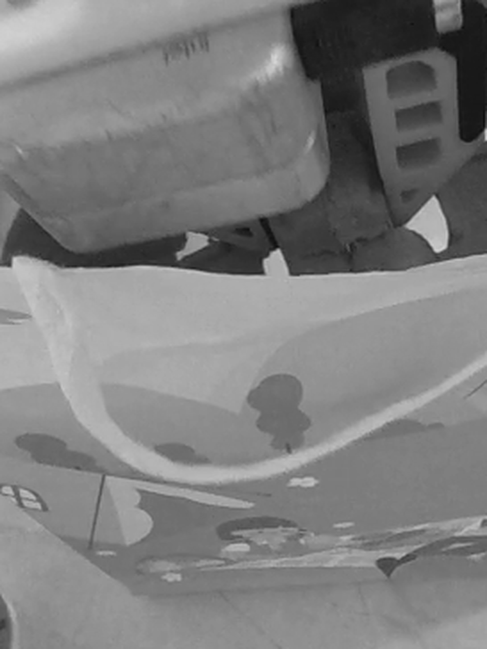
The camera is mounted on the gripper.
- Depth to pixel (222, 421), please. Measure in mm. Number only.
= 128
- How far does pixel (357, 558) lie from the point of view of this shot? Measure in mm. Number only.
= 267
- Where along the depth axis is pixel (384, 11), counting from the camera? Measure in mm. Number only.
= 76
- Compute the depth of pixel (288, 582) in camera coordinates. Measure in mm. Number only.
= 308
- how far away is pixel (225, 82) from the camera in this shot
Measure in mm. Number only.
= 73
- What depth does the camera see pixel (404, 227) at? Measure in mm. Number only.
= 180
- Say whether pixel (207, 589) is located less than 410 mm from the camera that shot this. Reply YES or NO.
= YES
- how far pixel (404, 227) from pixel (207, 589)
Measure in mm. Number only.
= 197
